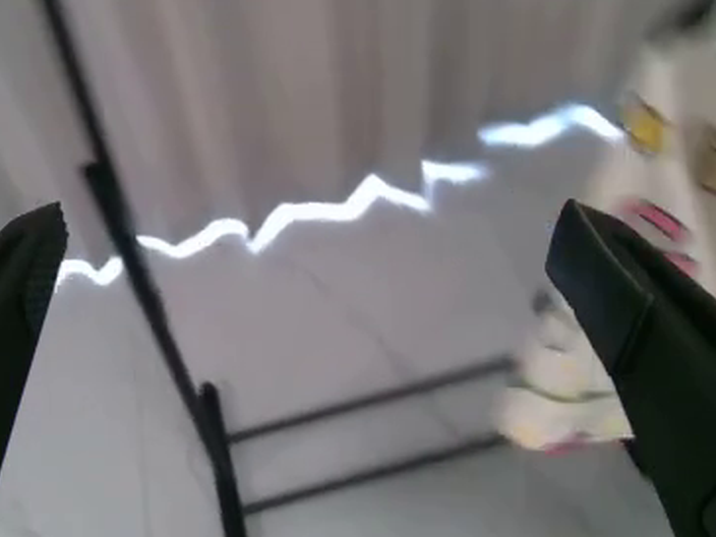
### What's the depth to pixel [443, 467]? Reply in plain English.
Around 1.17 m.

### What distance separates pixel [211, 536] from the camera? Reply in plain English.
Maybe 1.08 m.

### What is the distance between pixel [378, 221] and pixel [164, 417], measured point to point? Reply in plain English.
Straight line: 0.67 m.

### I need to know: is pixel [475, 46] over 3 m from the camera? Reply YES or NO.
NO

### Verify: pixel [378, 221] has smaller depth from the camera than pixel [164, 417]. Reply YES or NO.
NO

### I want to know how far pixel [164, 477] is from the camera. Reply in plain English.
It's 1.14 m away.

